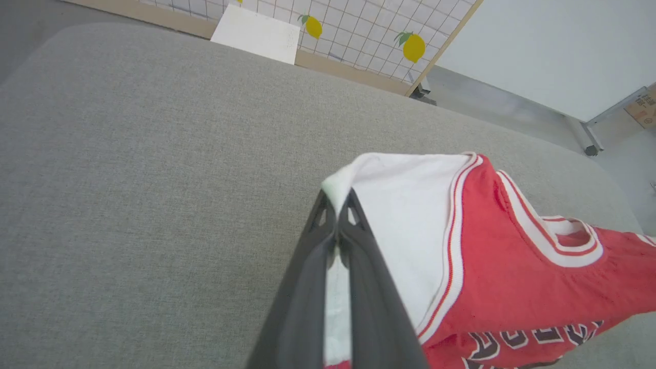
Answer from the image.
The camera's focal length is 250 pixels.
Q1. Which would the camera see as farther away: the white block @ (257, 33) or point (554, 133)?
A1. Point (554, 133)

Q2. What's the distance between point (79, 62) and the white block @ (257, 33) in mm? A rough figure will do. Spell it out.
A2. Five hundred twenty-two millimetres

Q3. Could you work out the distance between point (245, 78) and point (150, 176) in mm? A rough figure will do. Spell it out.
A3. One hundred sixty-four millimetres

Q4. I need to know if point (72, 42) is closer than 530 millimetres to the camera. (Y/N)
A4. Y

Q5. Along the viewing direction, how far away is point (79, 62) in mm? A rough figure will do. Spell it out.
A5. Two hundred sixty-four millimetres

